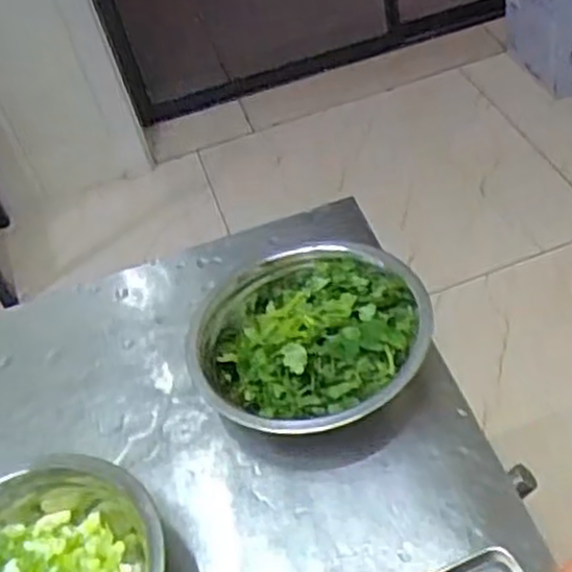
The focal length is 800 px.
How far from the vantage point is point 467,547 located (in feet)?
1.606

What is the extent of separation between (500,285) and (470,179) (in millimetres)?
355

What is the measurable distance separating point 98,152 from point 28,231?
0.269 metres

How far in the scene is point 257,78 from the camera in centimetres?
223.9

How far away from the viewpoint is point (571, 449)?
142.0 cm

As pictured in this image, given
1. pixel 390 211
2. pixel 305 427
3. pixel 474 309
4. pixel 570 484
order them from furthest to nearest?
1. pixel 390 211
2. pixel 474 309
3. pixel 570 484
4. pixel 305 427

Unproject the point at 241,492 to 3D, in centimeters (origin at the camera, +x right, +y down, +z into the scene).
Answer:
(-2.9, 13.9, 55.0)

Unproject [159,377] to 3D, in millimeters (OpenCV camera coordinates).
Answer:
(-97, 70, 629)

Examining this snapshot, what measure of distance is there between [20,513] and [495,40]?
6.902ft

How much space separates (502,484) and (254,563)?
0.552ft

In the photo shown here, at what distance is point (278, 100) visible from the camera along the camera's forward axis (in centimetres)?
222.7

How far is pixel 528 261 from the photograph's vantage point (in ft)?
5.487

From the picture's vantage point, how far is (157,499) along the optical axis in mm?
560

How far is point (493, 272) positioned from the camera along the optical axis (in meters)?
1.669

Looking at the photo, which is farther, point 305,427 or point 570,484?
point 570,484

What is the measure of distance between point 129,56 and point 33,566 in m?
1.861

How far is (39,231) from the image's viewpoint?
83.19 inches

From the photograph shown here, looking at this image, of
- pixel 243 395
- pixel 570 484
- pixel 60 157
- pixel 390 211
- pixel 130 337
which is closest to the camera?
pixel 243 395

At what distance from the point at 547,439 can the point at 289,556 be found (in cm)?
104.3

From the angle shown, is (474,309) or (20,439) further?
(474,309)

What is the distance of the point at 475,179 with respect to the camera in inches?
74.37

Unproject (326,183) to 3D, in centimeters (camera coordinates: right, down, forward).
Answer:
(10.4, -26.5, 203.8)

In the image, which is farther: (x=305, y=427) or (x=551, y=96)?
(x=551, y=96)
